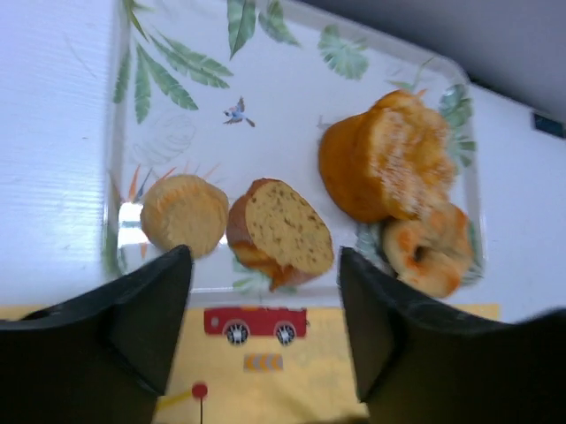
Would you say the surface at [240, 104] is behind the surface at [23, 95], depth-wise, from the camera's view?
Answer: Yes.
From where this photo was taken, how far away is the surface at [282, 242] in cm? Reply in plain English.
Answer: 30.8 cm.
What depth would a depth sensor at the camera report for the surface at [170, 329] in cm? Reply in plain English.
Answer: Its depth is about 12.1 cm.
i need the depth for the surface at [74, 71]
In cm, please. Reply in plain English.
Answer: Around 27.7 cm.
